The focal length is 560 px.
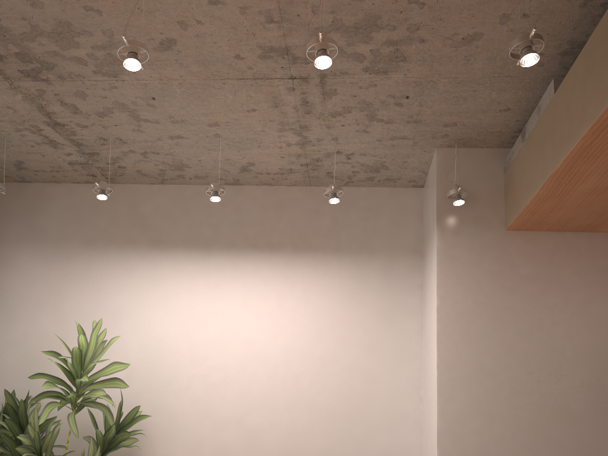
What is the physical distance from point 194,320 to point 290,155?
1528mm

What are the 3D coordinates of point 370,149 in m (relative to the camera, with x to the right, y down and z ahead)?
(0.48, -0.56, 4.16)

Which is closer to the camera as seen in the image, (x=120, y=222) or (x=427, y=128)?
(x=427, y=128)

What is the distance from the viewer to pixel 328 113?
3.71m

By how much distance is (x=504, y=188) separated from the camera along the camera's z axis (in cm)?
394

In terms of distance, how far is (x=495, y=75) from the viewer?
325 cm

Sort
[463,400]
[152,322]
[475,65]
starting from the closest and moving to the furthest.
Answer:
[475,65], [463,400], [152,322]

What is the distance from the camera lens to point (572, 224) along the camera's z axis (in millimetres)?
3676

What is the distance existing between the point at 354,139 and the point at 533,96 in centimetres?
117

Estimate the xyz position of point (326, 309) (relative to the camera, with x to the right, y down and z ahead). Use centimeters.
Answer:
(18, 65, 448)

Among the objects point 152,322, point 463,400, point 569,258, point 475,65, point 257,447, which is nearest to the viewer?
point 475,65

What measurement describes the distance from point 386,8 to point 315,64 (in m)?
0.61

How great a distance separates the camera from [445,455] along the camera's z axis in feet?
11.2

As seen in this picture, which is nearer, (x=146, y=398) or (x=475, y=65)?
(x=475, y=65)

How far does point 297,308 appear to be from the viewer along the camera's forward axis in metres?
4.51

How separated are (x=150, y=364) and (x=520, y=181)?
305 centimetres

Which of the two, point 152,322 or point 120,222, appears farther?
point 120,222

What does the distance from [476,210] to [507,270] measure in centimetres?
46

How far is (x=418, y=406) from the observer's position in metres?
4.18

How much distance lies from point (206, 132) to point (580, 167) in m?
2.39

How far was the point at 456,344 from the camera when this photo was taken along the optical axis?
3624 millimetres

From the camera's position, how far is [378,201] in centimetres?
475

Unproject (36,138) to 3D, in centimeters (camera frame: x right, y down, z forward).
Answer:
(-199, -66, 425)
